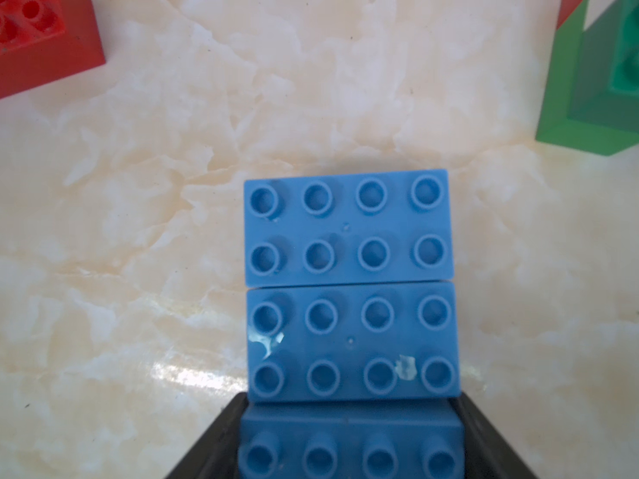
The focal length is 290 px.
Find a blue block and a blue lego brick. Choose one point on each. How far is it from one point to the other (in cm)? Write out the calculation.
Blue block: pixel (366, 340), depth ≈ 8.2 cm
Blue lego brick: pixel (351, 229), depth ≈ 8.4 cm
Gap in the image plane ≈ 3.0 cm
Depth gap = 8.4 - 8.2 = 0.2 cm
Total distance = √(gap in the image plane² + depth gap²) = √(3.0² + 0.2²) = 3.0 cm
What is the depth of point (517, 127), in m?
0.129
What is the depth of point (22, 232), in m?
0.133
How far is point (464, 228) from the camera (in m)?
0.127
